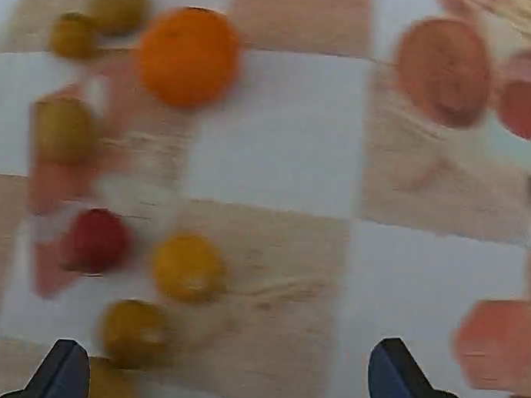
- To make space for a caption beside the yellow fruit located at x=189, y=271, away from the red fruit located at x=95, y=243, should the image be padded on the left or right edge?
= right
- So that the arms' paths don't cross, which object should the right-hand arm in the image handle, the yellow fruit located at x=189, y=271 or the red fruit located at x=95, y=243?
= the yellow fruit
